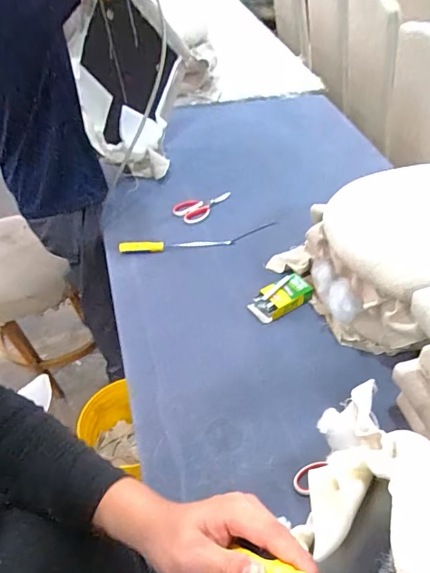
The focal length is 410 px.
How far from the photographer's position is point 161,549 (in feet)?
0.95

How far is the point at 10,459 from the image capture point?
0.39 meters

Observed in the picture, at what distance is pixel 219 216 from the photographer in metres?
1.38

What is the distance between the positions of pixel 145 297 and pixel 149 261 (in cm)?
13.3

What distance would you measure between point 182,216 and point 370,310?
0.71m

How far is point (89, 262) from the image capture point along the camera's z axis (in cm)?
135.5

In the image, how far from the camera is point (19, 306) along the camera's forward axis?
4.789 feet

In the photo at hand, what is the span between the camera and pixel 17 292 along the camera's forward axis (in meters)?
1.51

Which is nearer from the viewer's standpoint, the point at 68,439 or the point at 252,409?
the point at 68,439

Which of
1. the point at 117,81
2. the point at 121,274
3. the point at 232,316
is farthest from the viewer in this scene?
the point at 117,81

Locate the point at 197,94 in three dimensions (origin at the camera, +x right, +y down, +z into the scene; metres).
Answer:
(-0.044, -0.821, 2.121)

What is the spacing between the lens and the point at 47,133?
1.17 metres

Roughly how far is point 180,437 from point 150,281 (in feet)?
1.59

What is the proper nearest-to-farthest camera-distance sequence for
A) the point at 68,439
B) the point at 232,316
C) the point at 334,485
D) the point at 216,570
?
1. the point at 216,570
2. the point at 68,439
3. the point at 334,485
4. the point at 232,316

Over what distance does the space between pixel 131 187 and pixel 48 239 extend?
320 mm

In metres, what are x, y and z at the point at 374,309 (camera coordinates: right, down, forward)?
(0.341, 0.055, 0.832)

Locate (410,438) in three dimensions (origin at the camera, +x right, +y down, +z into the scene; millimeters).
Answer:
(205, 160, 378)

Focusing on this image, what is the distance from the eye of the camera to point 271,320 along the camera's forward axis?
993 millimetres

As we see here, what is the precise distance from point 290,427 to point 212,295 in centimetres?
43.5

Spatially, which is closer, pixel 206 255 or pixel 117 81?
pixel 206 255

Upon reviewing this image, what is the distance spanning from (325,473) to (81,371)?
1.64 m

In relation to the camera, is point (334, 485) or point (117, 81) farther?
point (117, 81)

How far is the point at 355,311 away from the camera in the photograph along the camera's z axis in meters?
0.87
